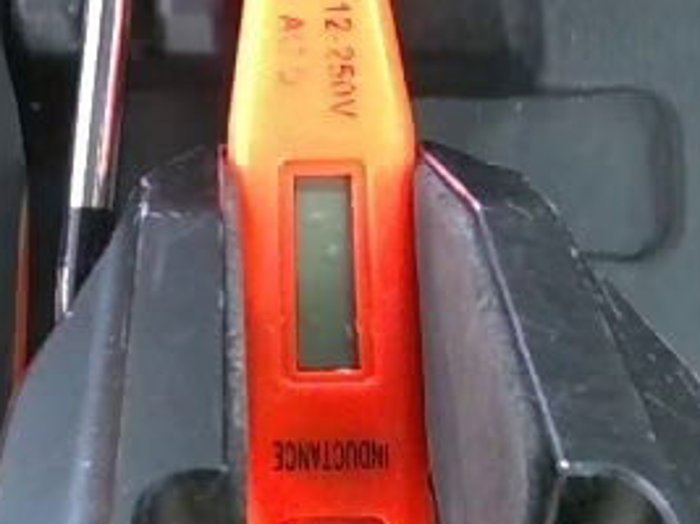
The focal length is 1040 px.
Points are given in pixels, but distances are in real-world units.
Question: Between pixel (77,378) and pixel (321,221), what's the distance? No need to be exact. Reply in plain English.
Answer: A string stretched from pixel (77,378) to pixel (321,221) would measure 0.03 meters.

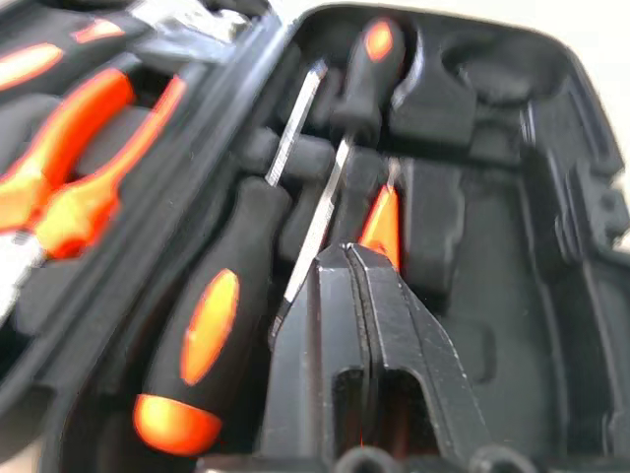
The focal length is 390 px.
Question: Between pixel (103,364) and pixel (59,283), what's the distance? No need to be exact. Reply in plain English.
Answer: A string stretched from pixel (103,364) to pixel (59,283) would measure 0.03 meters.

